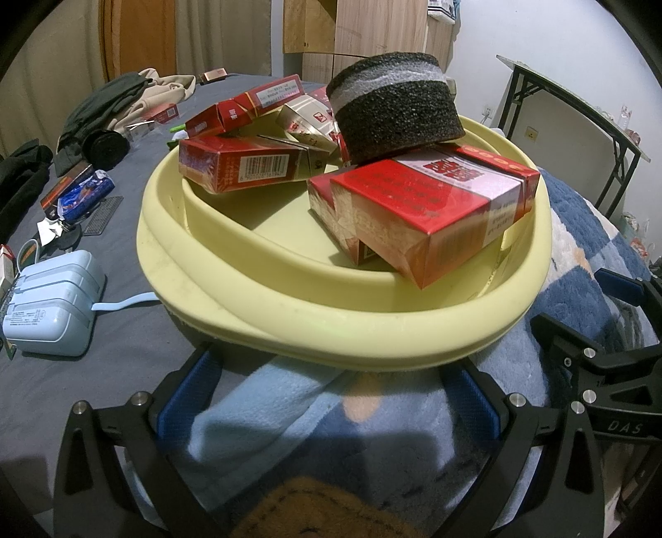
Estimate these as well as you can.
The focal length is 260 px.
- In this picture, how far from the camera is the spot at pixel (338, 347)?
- 6.1 cm from the camera.
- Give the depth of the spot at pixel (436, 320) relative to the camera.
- Close to 6.3 cm.
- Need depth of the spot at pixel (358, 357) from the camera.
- It's 6.2 cm away.
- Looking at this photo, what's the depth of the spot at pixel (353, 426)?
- Maybe 8.7 cm.
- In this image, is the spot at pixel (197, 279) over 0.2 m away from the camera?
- No.
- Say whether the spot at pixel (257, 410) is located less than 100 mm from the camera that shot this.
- Yes.
